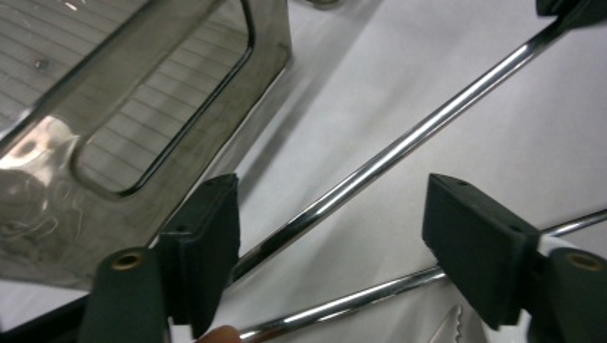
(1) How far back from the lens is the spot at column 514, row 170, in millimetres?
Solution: The depth is 139 millimetres.
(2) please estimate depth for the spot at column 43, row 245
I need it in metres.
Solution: 0.089 metres or so.
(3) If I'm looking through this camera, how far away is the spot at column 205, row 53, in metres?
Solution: It's 0.180 metres away.
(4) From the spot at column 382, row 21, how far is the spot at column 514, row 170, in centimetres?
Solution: That's roughly 11.0 centimetres.
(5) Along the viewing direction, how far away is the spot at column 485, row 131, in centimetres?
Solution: Its depth is about 14.8 centimetres.
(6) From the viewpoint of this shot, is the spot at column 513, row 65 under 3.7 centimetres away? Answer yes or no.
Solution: no
